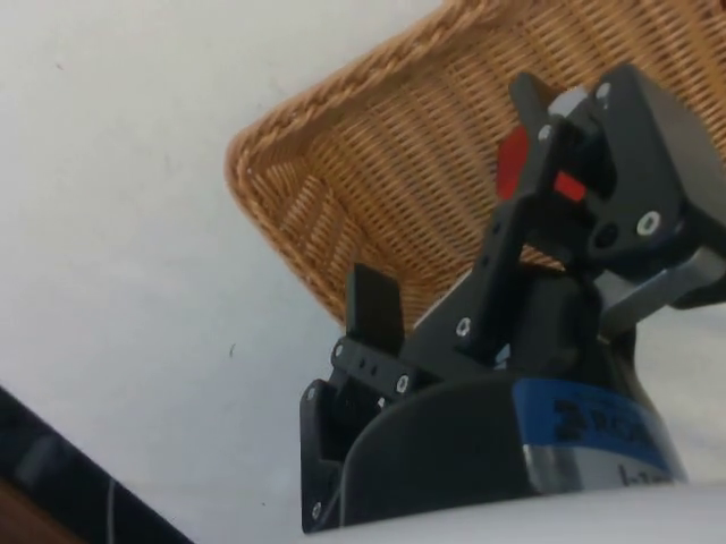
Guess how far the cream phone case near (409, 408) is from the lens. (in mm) Cream phone case not visible.
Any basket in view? Yes.
